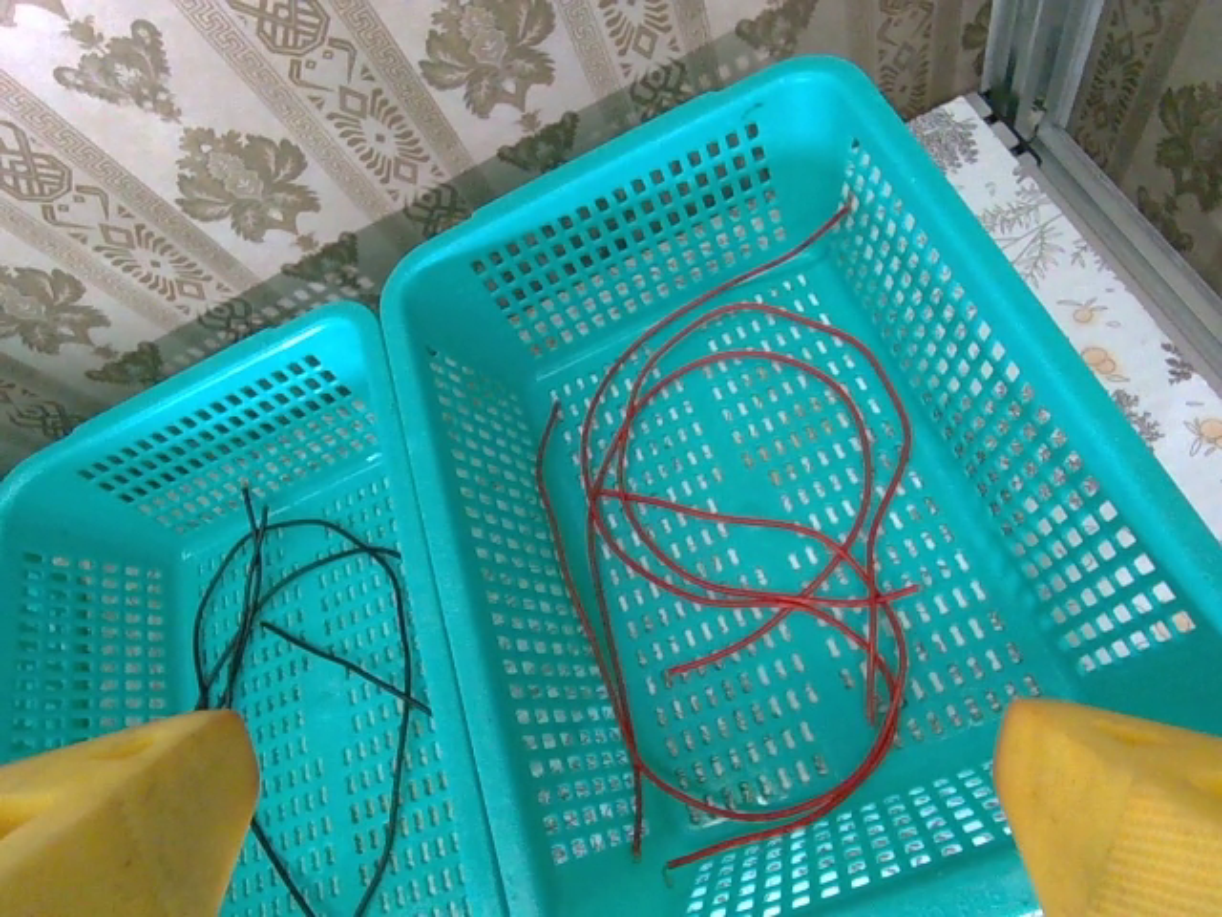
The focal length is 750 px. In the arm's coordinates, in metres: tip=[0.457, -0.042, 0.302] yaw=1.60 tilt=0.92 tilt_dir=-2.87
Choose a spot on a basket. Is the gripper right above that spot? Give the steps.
Basket: at (1062, 564)
Going straight down, the gripper lands at: (815, 787)
Offset right in the picture ≈ 0.112 m
Offset up in the picture ≈ 0.079 m
Picture right, in the arm's axes = (cos(yaw), sin(yaw)) = (cos(1.60), sin(1.60)) = (-0.029, 1.000)
Picture up, in the arm's axes = (-sin(yaw), cos(yaw)) = (-1.000, -0.029)
Move = offset right · picture right + offset up · picture up = 0.112 · (-0.029, 1.000) + 0.079 · (-1.000, -0.029) = (-0.082, 0.110) m
Goal = tip + move = (0.457, -0.042) + (-0.082, 0.110) = (0.375, 0.068) m
Length of the move = √((-0.082)² + 0.110²) = 0.137 m
Lined up (within 0.02 m)? 0.137 ≥ 0.02, so no
